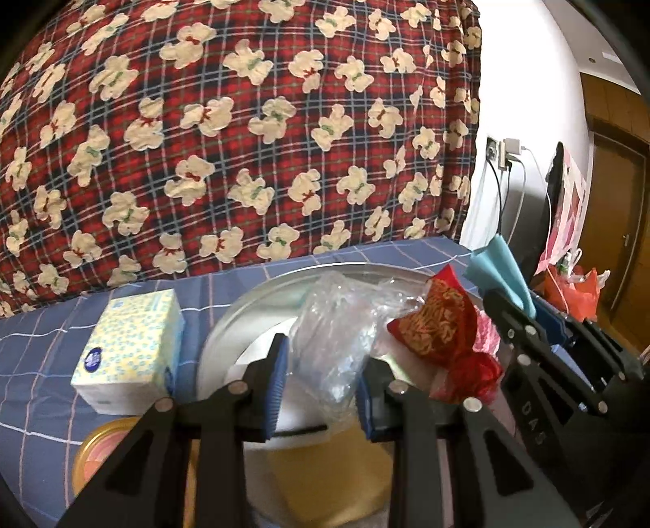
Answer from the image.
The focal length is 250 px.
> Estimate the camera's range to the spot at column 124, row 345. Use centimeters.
approx. 16.0 centimeters
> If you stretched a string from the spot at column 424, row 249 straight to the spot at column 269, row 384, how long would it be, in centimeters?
approx. 49.4 centimeters
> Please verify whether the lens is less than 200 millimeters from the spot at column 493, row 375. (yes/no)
yes
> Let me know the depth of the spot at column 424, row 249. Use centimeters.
approx. 49.8 centimeters
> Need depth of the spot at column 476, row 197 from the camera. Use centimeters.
approx. 59.5 centimeters
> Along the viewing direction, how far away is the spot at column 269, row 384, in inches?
approx. 3.2 inches
